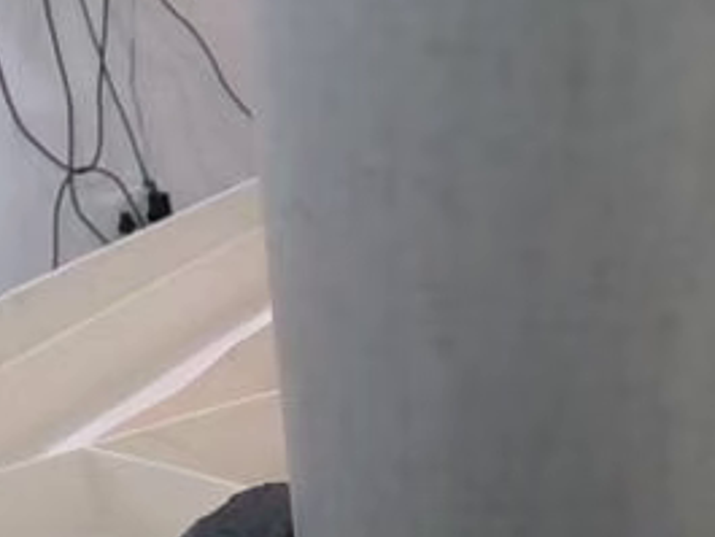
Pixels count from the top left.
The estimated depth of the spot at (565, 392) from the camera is 0.06 metres.
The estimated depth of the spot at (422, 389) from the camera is 0.06 metres.
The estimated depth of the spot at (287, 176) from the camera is 0.07 metres.
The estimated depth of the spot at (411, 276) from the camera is 0.06 metres.
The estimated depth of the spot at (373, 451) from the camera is 0.07 metres.
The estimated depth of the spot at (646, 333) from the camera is 0.06 metres.
